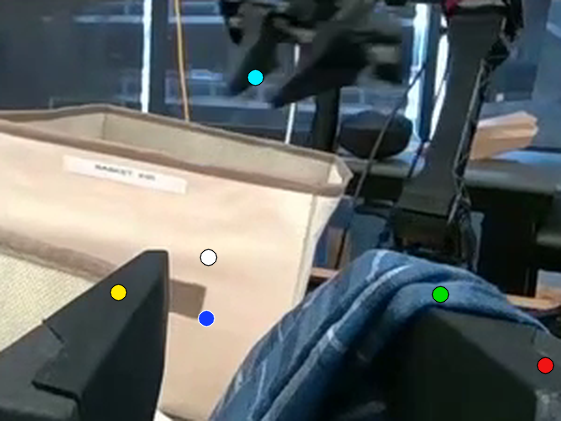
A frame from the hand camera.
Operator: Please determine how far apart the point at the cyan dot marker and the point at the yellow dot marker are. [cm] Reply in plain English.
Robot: Roughly 46.3 cm in a straight line.
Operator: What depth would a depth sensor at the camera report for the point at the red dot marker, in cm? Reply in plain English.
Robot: The depth is 7.0 cm.
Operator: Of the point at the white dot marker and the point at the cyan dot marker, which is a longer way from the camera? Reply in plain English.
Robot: It would be the point at the cyan dot marker.
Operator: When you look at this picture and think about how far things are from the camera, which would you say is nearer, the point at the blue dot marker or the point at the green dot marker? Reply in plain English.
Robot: The point at the green dot marker, I think.
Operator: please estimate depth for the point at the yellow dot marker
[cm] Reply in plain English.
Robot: It's 8.5 cm away.
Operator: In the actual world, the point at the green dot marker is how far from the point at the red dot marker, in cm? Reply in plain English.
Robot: That's roughly 2.0 cm.
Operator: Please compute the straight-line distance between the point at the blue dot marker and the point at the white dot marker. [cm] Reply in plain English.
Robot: About 4.9 cm apart.
